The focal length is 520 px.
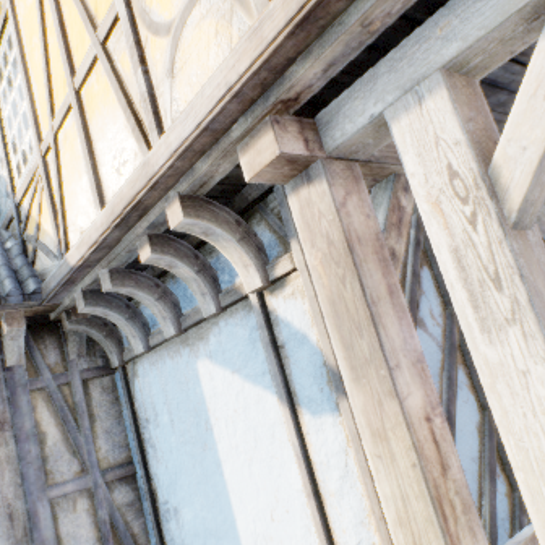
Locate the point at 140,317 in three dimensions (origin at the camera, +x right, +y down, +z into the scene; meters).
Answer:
(-1.06, 0.36, 3.99)

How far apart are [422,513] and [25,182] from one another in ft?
12.6

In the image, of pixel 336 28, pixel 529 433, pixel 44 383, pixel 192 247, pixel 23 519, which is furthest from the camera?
pixel 44 383

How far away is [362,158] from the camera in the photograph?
2.50 meters

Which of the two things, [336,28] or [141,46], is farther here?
[141,46]

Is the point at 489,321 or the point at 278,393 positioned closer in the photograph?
the point at 489,321

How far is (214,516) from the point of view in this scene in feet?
11.4

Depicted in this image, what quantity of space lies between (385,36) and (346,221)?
0.72 metres

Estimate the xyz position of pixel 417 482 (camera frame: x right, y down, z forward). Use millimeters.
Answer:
(559, 832, 2065)

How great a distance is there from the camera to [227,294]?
3181 mm

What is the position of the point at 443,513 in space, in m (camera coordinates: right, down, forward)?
(0.65, 0.94, 2.04)

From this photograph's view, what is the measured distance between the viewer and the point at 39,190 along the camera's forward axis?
3.98 metres

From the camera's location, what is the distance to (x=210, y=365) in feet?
11.2

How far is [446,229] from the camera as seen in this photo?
195 centimetres

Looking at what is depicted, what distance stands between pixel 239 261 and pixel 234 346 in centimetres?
60

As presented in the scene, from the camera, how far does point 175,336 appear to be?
3676 millimetres

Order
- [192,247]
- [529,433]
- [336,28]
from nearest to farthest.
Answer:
[529,433] → [336,28] → [192,247]

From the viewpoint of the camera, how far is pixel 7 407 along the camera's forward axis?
400 cm

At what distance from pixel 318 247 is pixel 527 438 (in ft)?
3.62

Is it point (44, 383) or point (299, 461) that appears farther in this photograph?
point (44, 383)

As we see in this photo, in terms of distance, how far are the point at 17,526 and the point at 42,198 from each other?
2.57 m

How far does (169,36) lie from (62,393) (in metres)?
3.08

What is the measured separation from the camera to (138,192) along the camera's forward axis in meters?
2.71
